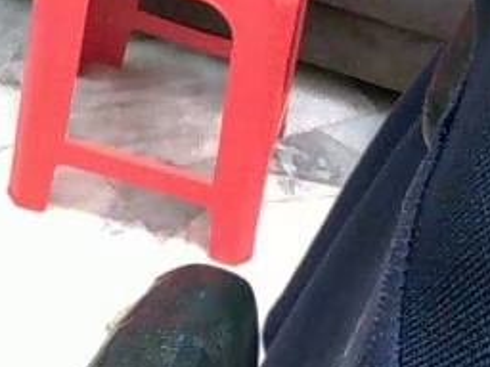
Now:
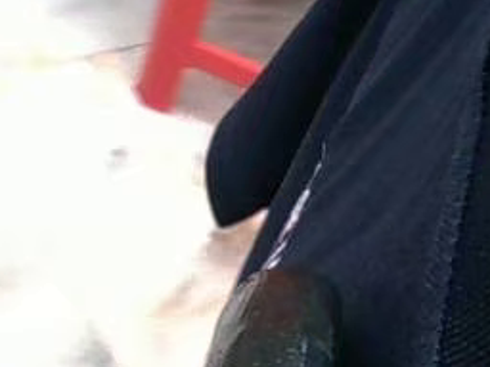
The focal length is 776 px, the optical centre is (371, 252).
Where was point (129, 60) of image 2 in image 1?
out of view
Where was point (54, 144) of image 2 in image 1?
out of view
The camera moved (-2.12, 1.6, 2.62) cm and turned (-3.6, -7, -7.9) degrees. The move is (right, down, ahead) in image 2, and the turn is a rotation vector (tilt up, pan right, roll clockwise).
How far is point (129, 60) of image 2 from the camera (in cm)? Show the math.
Same point in image 1: out of view, so can't triangulate
Estimated depth ≈ 105.9 cm
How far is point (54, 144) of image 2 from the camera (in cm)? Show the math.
Same point in image 1: out of view, so can't triangulate
Estimated depth ≈ 95.3 cm
